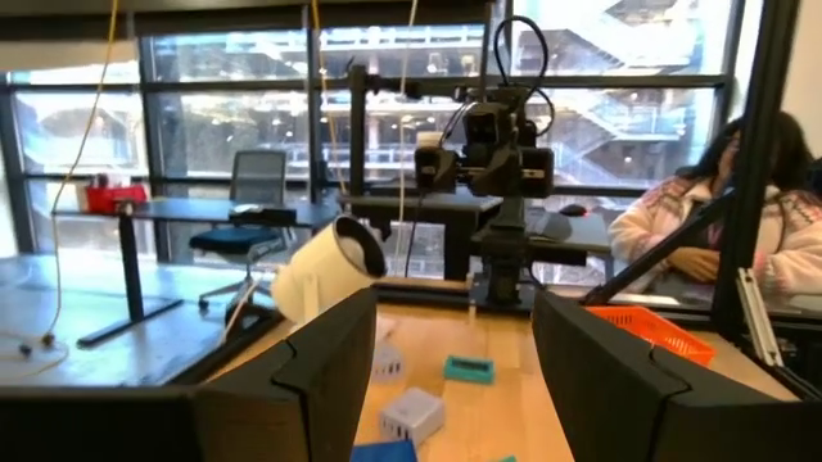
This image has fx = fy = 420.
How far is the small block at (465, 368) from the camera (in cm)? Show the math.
Physical size ≈ 6.1 cm
Endpoints: (445, 366), (493, 372)
Size in the image = √((493 - 445)² + (372 - 366)²) = 48 px
Depth = focal length · physical size / size in the image = 420 · 6.1 / 48 = 53.4 cm
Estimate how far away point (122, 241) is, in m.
2.562
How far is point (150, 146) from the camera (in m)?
3.704
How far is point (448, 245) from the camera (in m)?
1.176
